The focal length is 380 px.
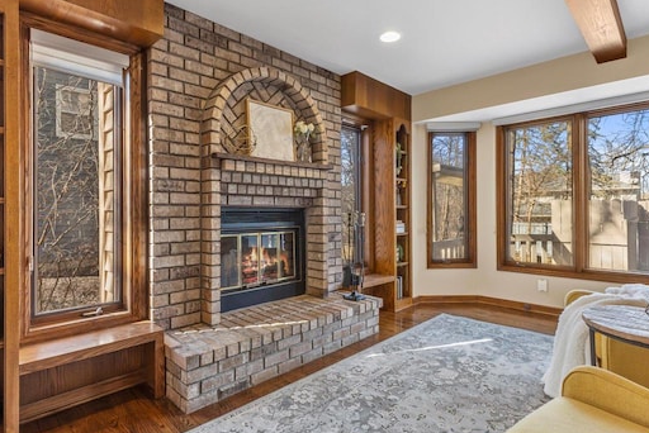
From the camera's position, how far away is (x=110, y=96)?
252 centimetres

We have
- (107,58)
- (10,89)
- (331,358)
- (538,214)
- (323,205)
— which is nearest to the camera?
(10,89)

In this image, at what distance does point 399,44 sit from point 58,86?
253 centimetres

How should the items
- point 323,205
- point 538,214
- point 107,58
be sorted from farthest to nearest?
point 538,214
point 323,205
point 107,58

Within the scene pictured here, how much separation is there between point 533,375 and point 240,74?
3026mm

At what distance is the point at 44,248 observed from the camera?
2.25 m

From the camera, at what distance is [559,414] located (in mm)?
1282

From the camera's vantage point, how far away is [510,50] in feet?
10.9

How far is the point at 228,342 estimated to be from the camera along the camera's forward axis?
2440 mm

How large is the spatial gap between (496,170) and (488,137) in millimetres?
414

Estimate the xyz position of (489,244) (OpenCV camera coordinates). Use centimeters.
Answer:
(203, 35, 471)

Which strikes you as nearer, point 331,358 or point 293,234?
point 331,358

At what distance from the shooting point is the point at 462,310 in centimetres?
439

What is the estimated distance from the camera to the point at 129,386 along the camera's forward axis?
2.51m

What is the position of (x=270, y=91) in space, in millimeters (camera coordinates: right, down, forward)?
(-468, -1084, 3271)

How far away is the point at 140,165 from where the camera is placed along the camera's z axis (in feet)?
8.34

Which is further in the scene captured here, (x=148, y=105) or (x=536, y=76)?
(x=536, y=76)

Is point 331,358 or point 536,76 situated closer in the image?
point 331,358

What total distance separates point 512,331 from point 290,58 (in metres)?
3.26

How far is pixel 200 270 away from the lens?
9.08ft

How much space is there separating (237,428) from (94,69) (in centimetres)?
233

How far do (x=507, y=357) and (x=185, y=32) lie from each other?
11.2ft

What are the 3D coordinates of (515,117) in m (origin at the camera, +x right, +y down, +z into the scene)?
(2.20, -1.15, 4.40)
